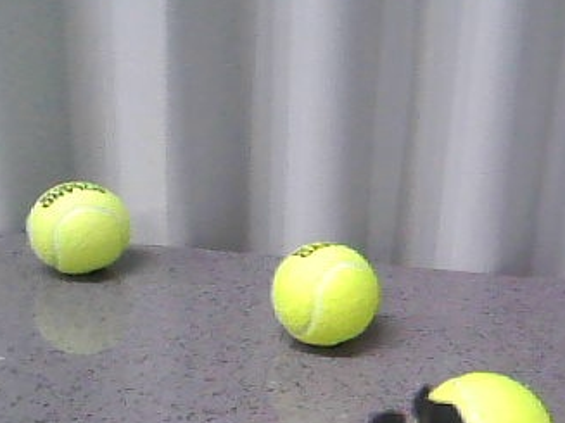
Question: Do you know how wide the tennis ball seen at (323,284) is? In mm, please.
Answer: Something like 67 mm.

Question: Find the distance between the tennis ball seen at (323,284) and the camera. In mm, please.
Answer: Roughly 517 mm.

